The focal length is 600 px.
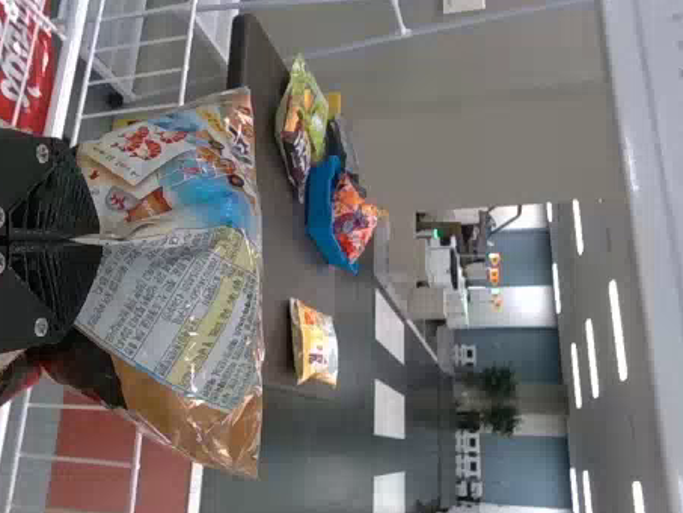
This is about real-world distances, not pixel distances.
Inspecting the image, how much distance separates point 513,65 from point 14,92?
4.840ft

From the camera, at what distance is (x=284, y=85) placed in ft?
4.663

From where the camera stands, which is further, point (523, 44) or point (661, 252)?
point (523, 44)

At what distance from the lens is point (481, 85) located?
1635 millimetres

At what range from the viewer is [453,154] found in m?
1.931

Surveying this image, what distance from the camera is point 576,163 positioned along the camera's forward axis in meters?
1.973

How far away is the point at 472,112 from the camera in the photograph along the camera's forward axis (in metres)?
1.693

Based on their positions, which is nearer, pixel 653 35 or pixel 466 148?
pixel 653 35

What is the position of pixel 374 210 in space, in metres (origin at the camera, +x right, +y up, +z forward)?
(0.088, 0.127, 1.638)

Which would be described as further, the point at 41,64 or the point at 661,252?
the point at 41,64

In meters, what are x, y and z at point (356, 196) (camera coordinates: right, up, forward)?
(0.038, 0.158, 1.575)

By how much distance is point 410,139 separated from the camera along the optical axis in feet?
6.036

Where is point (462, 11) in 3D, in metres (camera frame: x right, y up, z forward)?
(0.341, 0.699, 1.689)

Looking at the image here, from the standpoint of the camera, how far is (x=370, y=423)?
229.48 inches

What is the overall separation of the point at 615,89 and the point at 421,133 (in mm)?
1545

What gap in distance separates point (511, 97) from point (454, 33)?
249 millimetres

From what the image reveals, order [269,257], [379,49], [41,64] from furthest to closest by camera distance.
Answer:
1. [379,49]
2. [269,257]
3. [41,64]

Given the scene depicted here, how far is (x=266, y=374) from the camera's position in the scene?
123.7 cm

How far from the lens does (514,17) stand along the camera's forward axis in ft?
5.260

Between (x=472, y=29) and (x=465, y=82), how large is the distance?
158mm

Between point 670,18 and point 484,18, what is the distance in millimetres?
1356

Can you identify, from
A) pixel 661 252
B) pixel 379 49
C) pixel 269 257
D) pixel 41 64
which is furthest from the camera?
pixel 379 49

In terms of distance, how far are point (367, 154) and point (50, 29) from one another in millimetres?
1587
